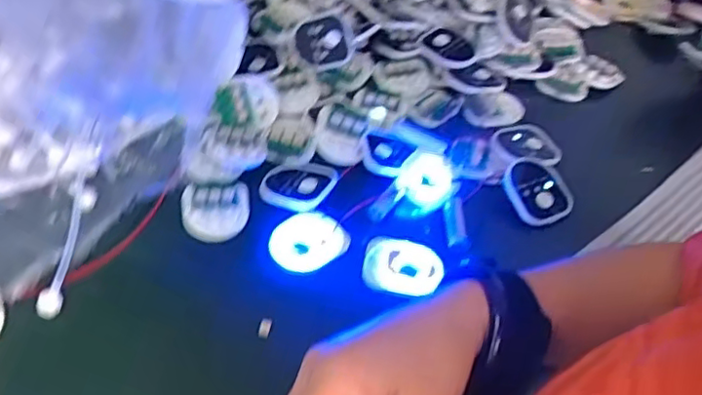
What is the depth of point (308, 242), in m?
0.470
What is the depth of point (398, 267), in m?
0.461
